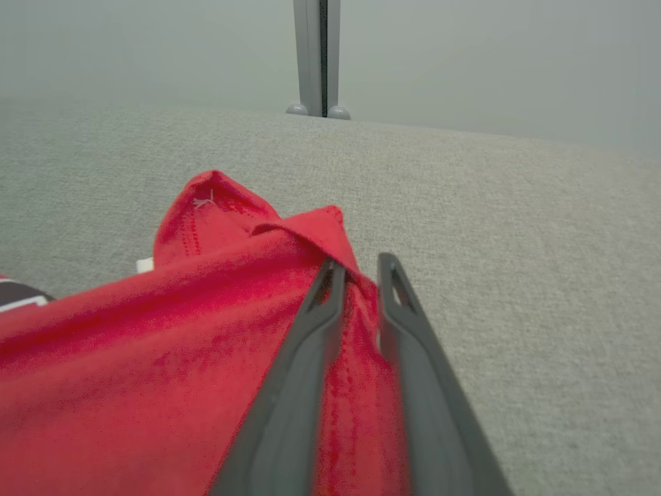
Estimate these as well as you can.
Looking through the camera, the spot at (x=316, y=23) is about 492mm away.
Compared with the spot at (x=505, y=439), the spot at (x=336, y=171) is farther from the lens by 115mm.
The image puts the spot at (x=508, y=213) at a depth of 195mm.
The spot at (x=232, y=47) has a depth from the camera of 531mm.
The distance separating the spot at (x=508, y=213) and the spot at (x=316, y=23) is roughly 446mm.
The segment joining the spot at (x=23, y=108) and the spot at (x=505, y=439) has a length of 419mm.
